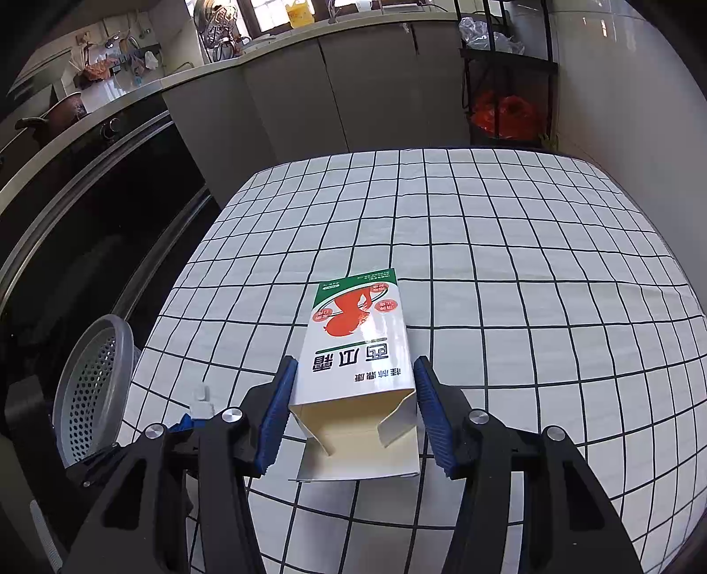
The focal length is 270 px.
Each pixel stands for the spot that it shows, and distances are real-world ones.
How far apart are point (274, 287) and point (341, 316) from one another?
153mm

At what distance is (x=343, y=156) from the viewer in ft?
1.353

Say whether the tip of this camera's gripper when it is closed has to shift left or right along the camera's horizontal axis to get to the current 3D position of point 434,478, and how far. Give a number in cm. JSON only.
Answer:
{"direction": "right", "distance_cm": 4.6}

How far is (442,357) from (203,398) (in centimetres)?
20.1

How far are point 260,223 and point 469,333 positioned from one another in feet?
0.993

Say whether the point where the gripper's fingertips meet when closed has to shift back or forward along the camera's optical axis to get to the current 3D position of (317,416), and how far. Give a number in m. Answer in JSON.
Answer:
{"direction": "back", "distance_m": 0.028}

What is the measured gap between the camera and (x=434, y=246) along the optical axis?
25.1cm

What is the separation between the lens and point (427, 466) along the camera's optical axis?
5.47 inches

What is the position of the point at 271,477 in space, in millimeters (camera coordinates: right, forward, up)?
(-57, 152, -122)

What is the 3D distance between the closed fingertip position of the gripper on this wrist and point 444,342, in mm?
88

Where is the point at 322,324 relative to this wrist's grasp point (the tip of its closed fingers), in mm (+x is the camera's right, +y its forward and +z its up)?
(-17, 3, 25)

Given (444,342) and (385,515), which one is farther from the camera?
(444,342)

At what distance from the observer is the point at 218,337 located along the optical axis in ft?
0.785

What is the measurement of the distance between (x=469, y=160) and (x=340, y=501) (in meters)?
0.435

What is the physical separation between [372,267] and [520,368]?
0.514ft

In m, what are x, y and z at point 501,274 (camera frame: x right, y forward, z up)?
(0.128, 0.213, 0.023)

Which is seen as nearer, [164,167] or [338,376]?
[338,376]

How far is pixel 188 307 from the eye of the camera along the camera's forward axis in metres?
0.280

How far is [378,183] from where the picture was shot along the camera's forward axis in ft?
1.138

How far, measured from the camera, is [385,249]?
26.2 centimetres

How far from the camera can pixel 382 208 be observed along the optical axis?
308 mm

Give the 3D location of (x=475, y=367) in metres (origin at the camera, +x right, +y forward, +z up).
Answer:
(0.083, 0.171, -0.046)

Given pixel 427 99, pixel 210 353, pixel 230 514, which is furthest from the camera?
pixel 427 99

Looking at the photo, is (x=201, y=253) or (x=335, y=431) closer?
(x=335, y=431)

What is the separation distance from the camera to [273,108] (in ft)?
3.008

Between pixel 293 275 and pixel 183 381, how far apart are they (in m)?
0.156

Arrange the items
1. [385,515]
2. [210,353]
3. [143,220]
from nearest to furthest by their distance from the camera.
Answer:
[385,515] < [210,353] < [143,220]
